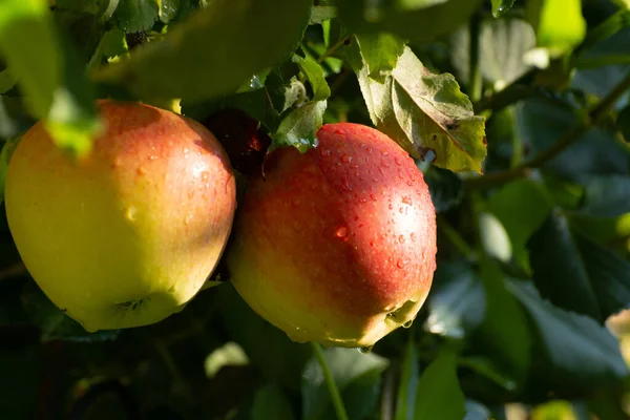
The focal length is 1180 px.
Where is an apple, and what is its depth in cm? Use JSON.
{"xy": [123, 215], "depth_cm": 36.5}
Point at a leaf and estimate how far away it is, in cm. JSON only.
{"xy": [424, 112], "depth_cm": 43.2}
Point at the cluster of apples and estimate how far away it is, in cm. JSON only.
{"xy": [185, 216], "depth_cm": 37.8}
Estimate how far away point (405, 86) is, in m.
0.434
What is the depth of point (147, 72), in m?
0.296
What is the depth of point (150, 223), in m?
0.369
